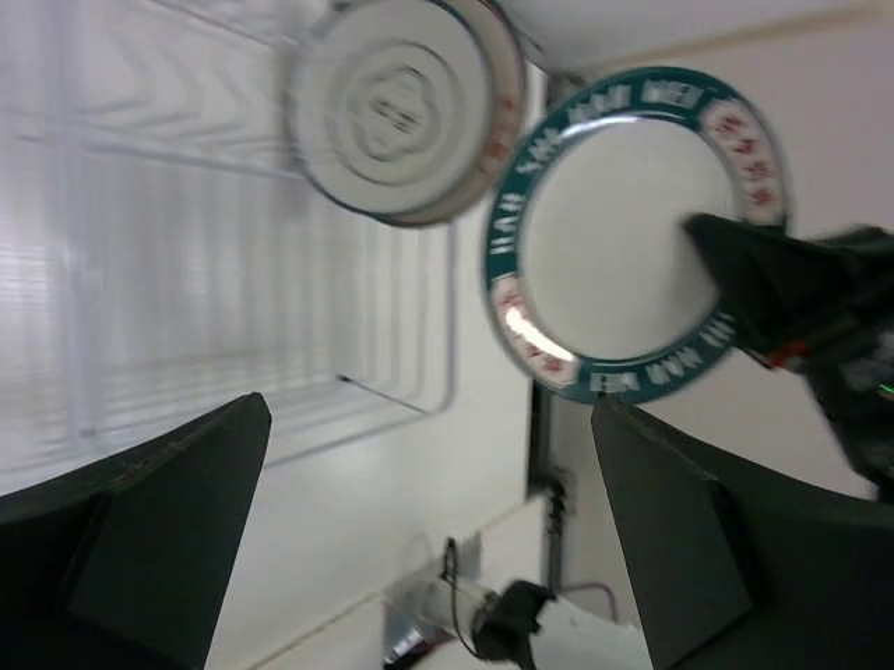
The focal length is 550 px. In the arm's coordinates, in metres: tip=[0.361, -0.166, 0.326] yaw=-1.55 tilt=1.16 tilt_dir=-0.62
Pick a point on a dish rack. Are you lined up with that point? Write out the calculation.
Dish rack: at (182, 275)
Where the gripper would land if it went straight down: (24, 353)
Error right in the picture ≈ 0.101 m
Error up in the picture ≈ 0.053 m
Picture right, in the arm's axes = (cos(yaw), sin(yaw)) = (cos(-1.55), sin(-1.55)) = (0.021, -1.000)
Picture up, in the arm's axes = (-sin(yaw), cos(yaw)) = (1.000, 0.021)
Move = error right × picture right + error up × picture up = 0.101 × (0.021, -1.000) + 0.053 × (1.000, 0.021) = (0.055, -0.100) m
Target = tip + move = (0.361, -0.166) + (0.055, -0.100) = (0.416, -0.266) m
Length of the move = √(0.055² + (-0.100)²) = 0.114 m
Lined up (within 0.02 m)? 0.114 ≥ 0.02, so no
